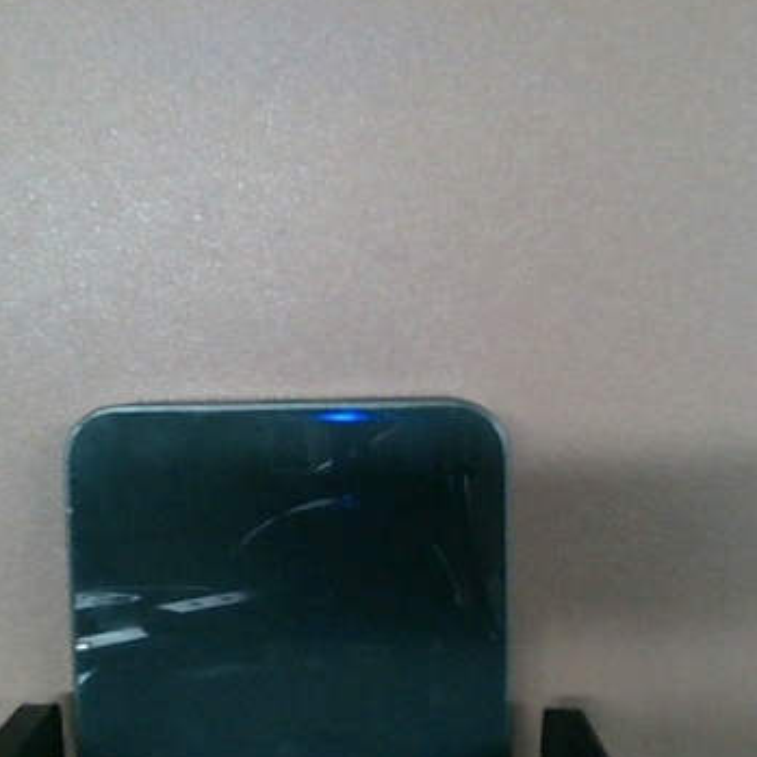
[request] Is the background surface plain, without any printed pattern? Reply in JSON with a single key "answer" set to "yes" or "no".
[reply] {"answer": "yes"}
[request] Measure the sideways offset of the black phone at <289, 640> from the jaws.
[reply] left 2 mm
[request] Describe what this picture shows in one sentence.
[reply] A glossy black, flat device with rounded corners, which looks like a phone, sits against a plain beige-grey surface between two dark gripper tips at the bottom edge.
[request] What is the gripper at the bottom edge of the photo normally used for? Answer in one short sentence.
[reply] It is used to grasp and hold objects.
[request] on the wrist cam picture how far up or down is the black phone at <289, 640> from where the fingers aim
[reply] up 27 mm
